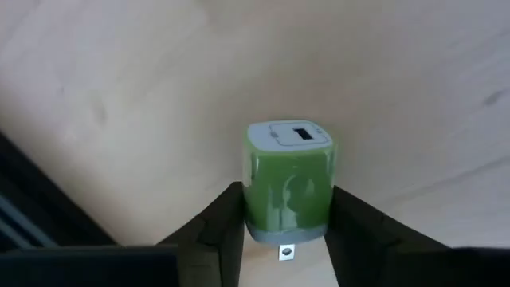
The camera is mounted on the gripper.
**Teleop here, how wide is the block at (288,179) so I can set the jaws? [mm] No need to be exact. Answer in JSON.**
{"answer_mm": 29}

**Looking at this picture, how long is the block at (288,179)? [mm] No need to be exact. Answer in JSON.**
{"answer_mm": 42}

**Tell me the distance between the table at (414,88) and the block at (288,179). [mm] No need to be exact. Answer in JSON.**
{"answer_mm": 50}

